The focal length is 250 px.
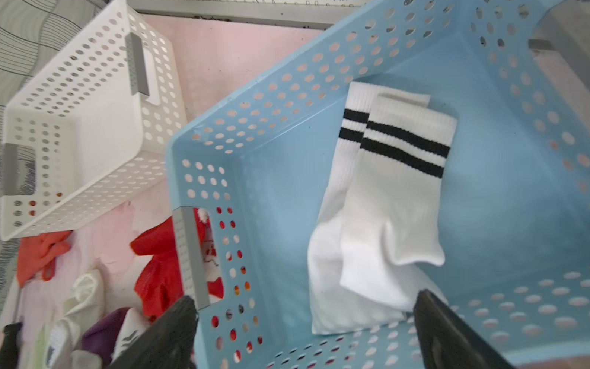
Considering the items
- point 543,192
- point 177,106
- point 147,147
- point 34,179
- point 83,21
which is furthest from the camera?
point 83,21

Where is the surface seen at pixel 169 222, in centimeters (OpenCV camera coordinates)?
(-15.5, 4.2, 31.8)

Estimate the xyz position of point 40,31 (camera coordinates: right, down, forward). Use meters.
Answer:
(-0.466, -0.261, 0.453)

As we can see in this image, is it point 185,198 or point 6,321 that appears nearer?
point 185,198

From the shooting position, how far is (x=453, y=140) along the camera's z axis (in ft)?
0.689

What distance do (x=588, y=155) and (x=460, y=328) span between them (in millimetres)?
156

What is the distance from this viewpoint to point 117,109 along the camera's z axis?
1.359ft

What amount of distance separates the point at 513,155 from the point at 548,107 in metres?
0.044

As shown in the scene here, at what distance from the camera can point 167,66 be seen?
0.338 m

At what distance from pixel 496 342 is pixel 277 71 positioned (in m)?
0.207

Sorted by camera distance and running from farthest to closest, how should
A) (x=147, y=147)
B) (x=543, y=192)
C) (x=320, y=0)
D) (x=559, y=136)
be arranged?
(x=320, y=0) → (x=147, y=147) → (x=543, y=192) → (x=559, y=136)

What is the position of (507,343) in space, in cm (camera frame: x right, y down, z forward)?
(10.5, 7.3, 12.6)

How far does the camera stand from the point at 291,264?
0.846ft

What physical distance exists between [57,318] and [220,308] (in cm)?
39.9

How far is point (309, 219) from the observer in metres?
0.255

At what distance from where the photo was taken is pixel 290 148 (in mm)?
272

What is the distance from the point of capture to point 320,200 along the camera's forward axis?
0.253 m

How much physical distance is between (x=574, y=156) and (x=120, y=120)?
53.4cm

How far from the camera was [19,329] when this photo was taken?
468 millimetres

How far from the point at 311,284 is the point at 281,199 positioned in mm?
85

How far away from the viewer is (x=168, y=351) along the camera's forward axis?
3.25 inches

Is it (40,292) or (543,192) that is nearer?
(543,192)

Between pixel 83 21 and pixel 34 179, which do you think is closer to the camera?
pixel 34 179
